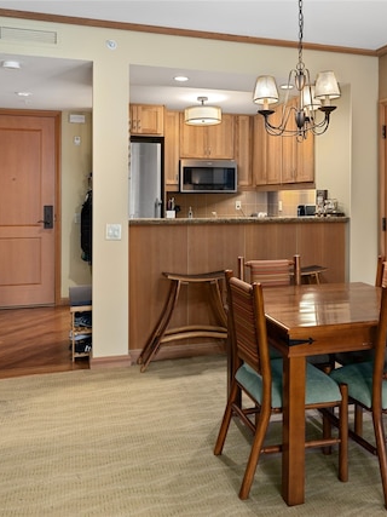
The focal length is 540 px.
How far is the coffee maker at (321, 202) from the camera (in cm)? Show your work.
Endpoints: (321, 189), (321, 215)
Actual size ~ 23.8 cm
Size in pixels = 215 - 189 = 26 px
Depth = focal length * actual size / size in pixels = 540 * 23.8 / 26 = 494.3 cm
